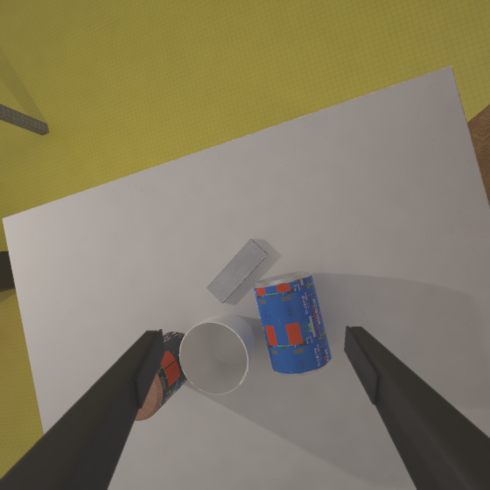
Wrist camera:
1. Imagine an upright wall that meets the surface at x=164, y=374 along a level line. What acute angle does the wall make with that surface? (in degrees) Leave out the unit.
0
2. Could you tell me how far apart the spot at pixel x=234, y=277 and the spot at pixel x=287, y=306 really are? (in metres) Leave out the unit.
0.107
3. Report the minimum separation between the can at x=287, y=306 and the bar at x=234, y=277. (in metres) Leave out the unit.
0.022
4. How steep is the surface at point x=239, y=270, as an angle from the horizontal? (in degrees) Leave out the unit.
0
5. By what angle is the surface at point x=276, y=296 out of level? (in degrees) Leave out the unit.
7
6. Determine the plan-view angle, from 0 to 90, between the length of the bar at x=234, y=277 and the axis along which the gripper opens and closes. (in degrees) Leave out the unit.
46
